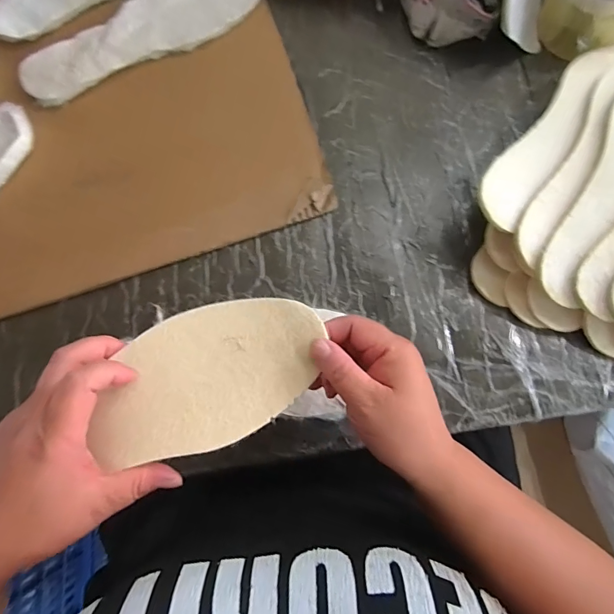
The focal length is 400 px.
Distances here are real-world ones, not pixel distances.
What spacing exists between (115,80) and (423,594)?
546mm

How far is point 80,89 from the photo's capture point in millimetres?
448

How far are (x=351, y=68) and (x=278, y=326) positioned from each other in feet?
1.11

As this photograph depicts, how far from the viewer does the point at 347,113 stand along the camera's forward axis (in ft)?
1.44

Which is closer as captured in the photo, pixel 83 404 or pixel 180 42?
pixel 83 404

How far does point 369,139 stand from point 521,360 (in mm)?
277

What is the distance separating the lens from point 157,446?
0.28m

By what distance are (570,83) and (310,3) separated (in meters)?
0.31

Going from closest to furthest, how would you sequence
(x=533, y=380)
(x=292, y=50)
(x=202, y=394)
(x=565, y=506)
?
(x=202, y=394) → (x=533, y=380) → (x=292, y=50) → (x=565, y=506)

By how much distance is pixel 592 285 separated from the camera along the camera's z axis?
33.6 centimetres

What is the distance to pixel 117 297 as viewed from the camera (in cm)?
42.3

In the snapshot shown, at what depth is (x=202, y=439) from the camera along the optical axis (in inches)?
11.10

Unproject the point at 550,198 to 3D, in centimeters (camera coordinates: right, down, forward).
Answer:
(21.9, -9.8, 34.4)

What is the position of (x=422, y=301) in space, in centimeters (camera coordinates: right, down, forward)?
(11.4, -0.6, 39.1)

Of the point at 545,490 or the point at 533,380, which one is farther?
the point at 545,490

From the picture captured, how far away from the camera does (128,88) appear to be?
453 mm

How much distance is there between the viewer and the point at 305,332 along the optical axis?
0.29 meters

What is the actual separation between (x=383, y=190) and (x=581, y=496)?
95.3cm

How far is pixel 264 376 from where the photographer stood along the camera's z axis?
0.29 metres

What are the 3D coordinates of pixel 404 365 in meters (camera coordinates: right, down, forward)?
(0.064, 0.037, 0.263)

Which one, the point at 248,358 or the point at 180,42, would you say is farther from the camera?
the point at 180,42

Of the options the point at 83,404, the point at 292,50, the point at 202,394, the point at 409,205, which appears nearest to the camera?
the point at 83,404

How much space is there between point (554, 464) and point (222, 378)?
3.415ft
